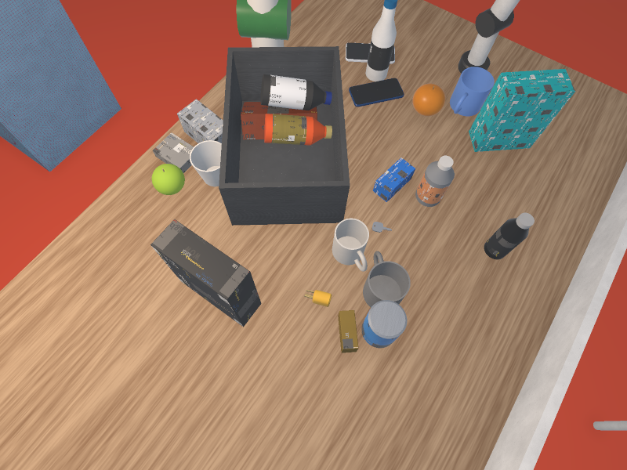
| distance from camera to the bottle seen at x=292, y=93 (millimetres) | 971 |
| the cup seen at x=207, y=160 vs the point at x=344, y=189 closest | point at x=344, y=189 |
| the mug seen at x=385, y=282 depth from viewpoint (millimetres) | 948 |
